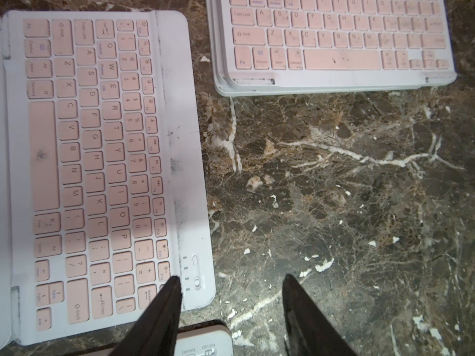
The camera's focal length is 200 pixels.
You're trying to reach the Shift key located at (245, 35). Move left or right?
Right
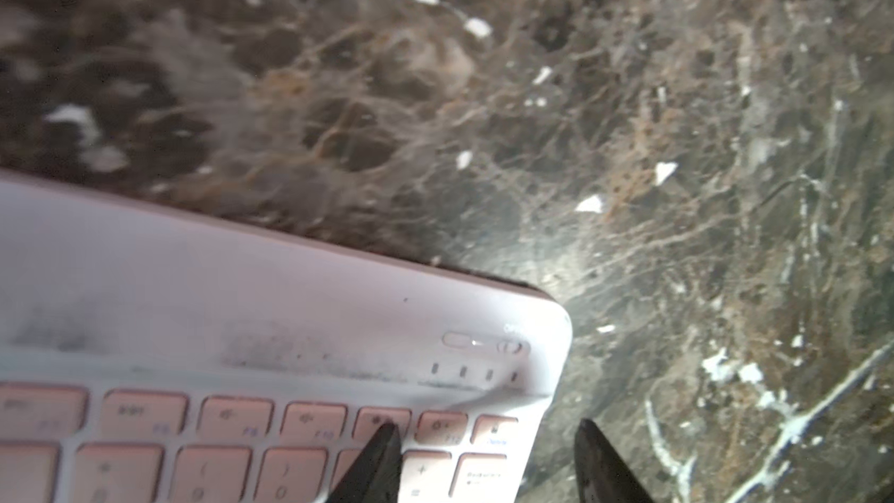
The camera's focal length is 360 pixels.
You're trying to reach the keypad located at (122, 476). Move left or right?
Left
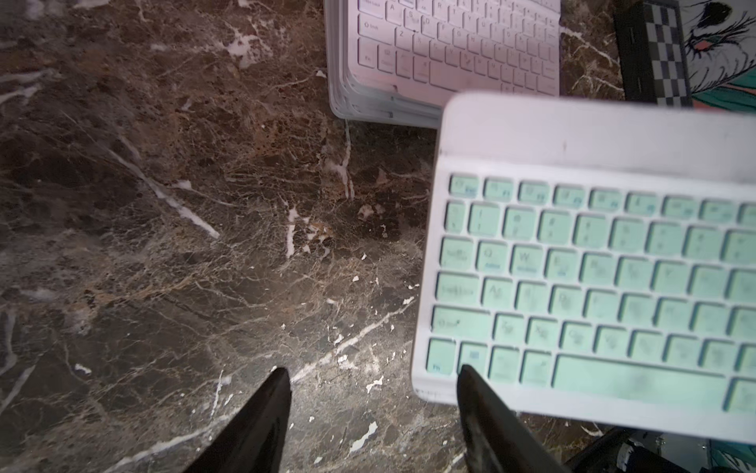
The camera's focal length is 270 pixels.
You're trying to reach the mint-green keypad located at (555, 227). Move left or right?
Right
